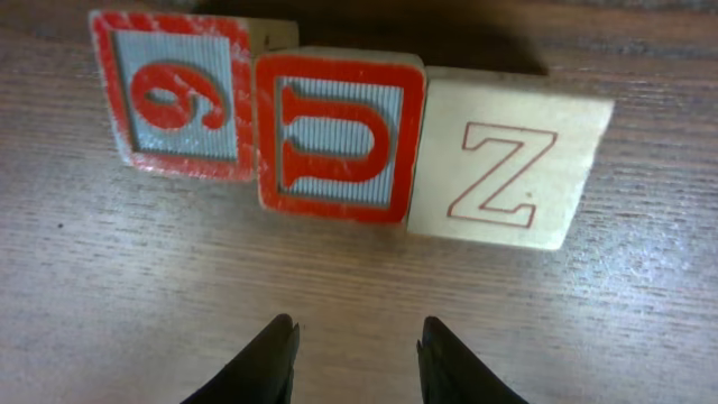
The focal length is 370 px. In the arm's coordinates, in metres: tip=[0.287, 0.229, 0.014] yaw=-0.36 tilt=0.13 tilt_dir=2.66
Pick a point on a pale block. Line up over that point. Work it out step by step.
Pale block: pixel (512, 130)
Going straight down, the gripper lands at: (365, 280)
Error right in the image ≈ 0.028 m
Error up in the image ≈ 0.056 m
Image right, in the arm's axes = (cos(yaw), sin(yaw)) = (cos(-0.36), sin(-0.36)) = (0.936, -0.352)
Image up, in the arm's axes = (-sin(yaw), cos(yaw)) = (0.352, 0.936)
Move = error right · image right + error up · image up = 0.028 · (0.936, -0.352) + 0.056 · (0.352, 0.936) = (0.046, 0.043) m
New position = tip + move = (0.287, 0.229) + (0.046, 0.043) = (0.333, 0.272) m
Distance to move = √(0.046² + 0.043²) = 0.063 m
Lined up before the move (within 0.02 m)? 0.063 ≥ 0.02, so no
